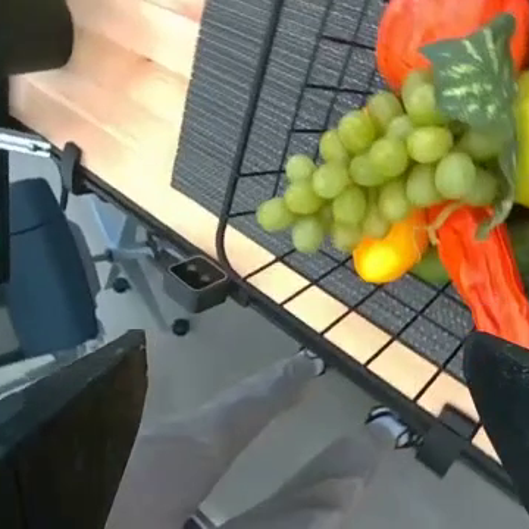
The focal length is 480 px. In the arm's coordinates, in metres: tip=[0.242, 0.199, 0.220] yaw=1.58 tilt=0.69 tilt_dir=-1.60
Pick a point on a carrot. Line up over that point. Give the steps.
Carrot: at (479, 262)
Where the gripper would land: (498, 226)
Gap right in the image ≈ -0.007 m
Gap up in the image ≈ -0.021 m
Image right, in the arm's axes = (cos(yaw), sin(yaw)) = (cos(1.58), sin(1.58)) = (-0.009, 1.000)
Image up, in the arm's axes = (-sin(yaw), cos(yaw)) = (-1.000, -0.009)
Move = gap right × image right + gap up × image up = -0.007 × (-0.009, 1.000) + (-0.021) × (-1.000, -0.009) = (0.021, -0.007) m
New position = tip + move = (0.242, 0.199) + (0.021, -0.007) = (0.263, 0.192) m
Length of the move = √(0.021² + (-0.007)²) = 0.022 m
Lined up before the move (within 0.02 m)? 0.022 ≥ 0.02, so no
